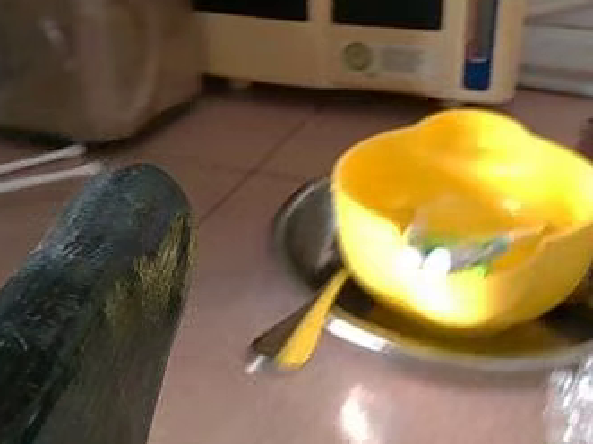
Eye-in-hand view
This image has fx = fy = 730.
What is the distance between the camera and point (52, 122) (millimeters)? 430 mm or so.
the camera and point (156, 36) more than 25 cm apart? yes
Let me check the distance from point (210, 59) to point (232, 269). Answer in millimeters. Roughly 212 mm in a straight line.
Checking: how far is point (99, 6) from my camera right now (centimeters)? Its depth is about 39.3 cm.
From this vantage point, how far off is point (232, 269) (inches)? The camera is 13.0 in from point (232, 269).
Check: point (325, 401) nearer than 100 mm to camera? no
